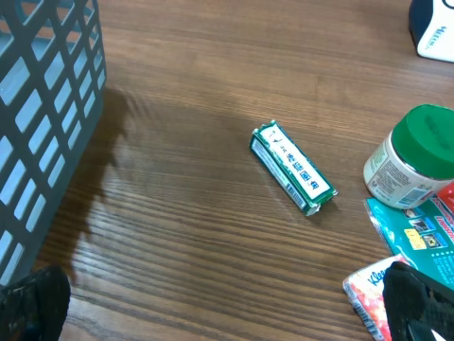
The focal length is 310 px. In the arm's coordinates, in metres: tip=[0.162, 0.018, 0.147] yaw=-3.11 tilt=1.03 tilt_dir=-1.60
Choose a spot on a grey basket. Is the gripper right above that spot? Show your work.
Grey basket: at (15, 57)
Spot straight below the gripper: (205, 332)
Error right in the image ≈ -0.110 m
Error up in the image ≈ 0.111 m
Image right, in the arm's axes = (cos(yaw), sin(yaw)) = (cos(-3.11), sin(-3.11)) = (-1.000, -0.032)
Image up, in the arm's axes = (-sin(yaw), cos(yaw)) = (0.032, -1.000)
Move = error right × image right + error up × image up = -0.110 × (-1.000, -0.032) + 0.111 × (0.032, -1.000) = (0.114, -0.107) m
Target = tip + move = (0.162, 0.018) + (0.114, -0.107) = (0.276, -0.089) m
Distance to move = √(0.114² + (-0.107)²) = 0.156 m
Lined up (within 0.02 m)? 0.156 ≥ 0.02, so no
